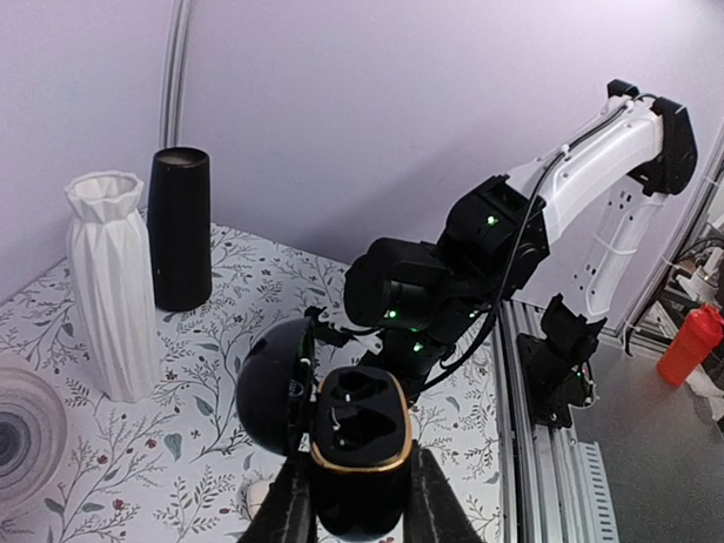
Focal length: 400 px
Checking: how far is the point at (544, 196) from my camera right now?
Answer:
about 297 millimetres
Which sits in front relative to the camera, the point at (610, 522) or the point at (491, 21)?
Answer:
the point at (610, 522)
The point at (636, 518) vs the point at (373, 26): is the first one nearer the camera?
Answer:
yes
How far away from the viewer does the point at (473, 437) sit?
Answer:
about 456 millimetres
what depth is the point at (446, 343) at
Answer:
about 358 millimetres
How far is it from the point at (373, 26) over to the point at (636, 518)?
Answer:
about 822 millimetres
The point at (446, 343) and the point at (491, 21): distance?
Answer:
about 510 millimetres
